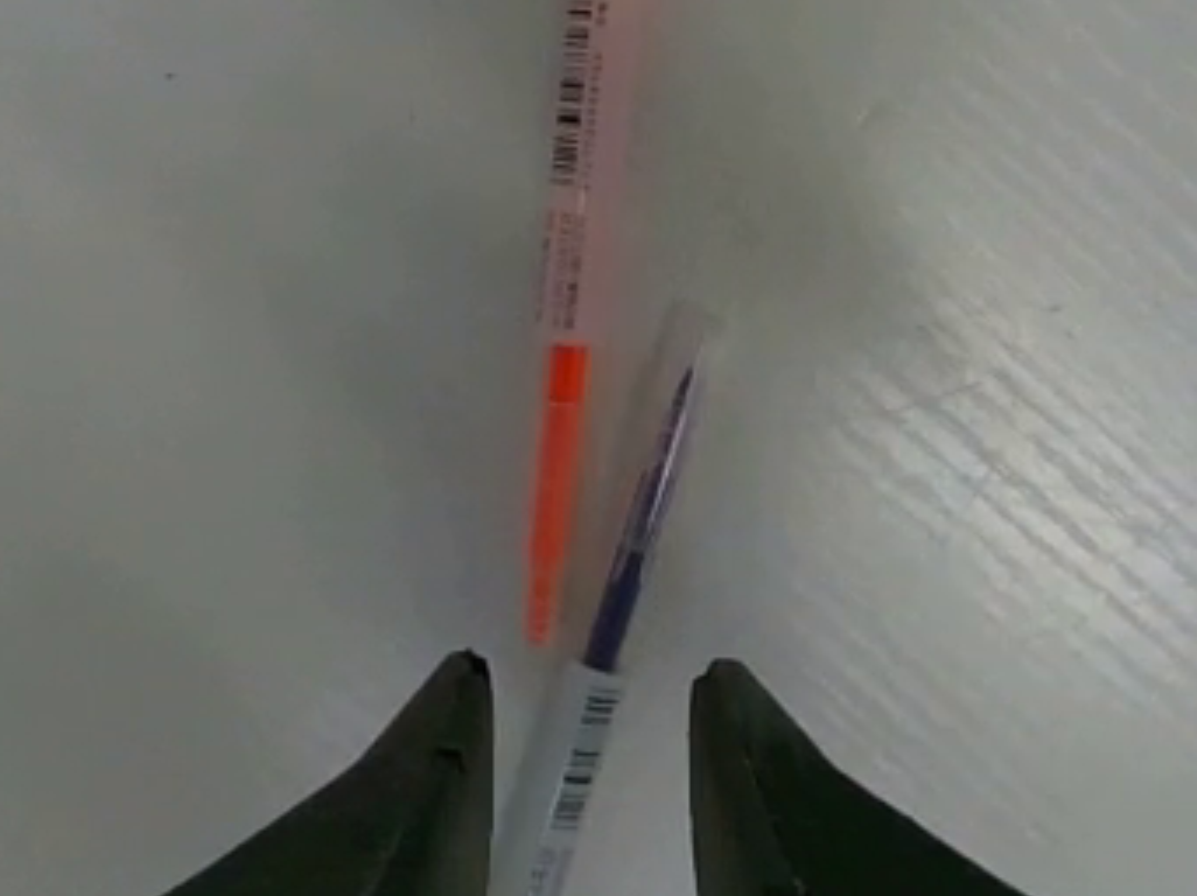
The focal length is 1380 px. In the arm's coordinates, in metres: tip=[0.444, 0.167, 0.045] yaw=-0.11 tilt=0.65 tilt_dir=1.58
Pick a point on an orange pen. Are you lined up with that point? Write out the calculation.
Orange pen: at (603, 1)
Where the gripper would land, going straight down: (625, 554)
Gap right in the image ≈ -0.002 m
Gap up in the image ≈ 0.076 m
Image right, in the arm's axes = (cos(yaw), sin(yaw)) = (cos(-0.11), sin(-0.11)) = (0.994, -0.110)
Image up, in the arm's axes = (-sin(yaw), cos(yaw)) = (0.110, 0.994)
Move = gap right · image right + gap up · image up = -0.002 · (0.994, -0.110) + 0.076 · (0.110, 0.994) = (0.006, 0.076) m
Target = tip + move = (0.444, 0.167) + (0.006, 0.076) = (0.450, 0.243) m
Distance to move = √(0.006² + 0.076²) = 0.076 m
Lined up (within 0.02 m)? 0.076 ≥ 0.02, so no
